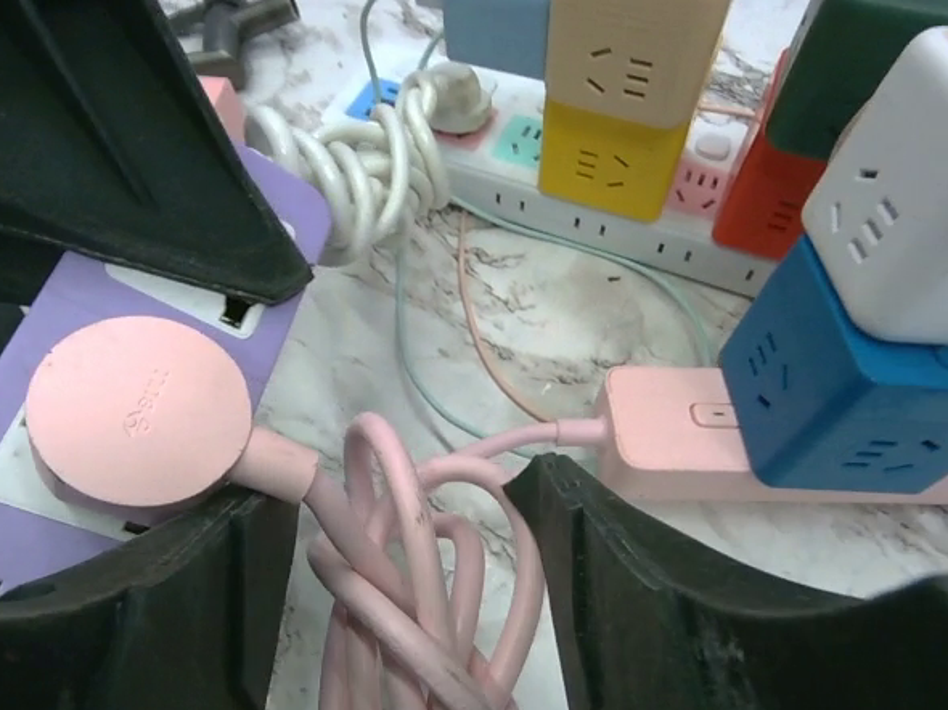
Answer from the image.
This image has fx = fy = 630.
1. If the arm picks up objects in order from the right of the image to the left, which does it grab first, the beige cube plug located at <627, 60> or the blue block located at <842, 410>?
a. the beige cube plug b. the blue block
b
2. Quick one: tapping the beige cube plug to move it farther from the blue block located at <842, 410>. right or left side, as seen in the image?
a. right b. left
a
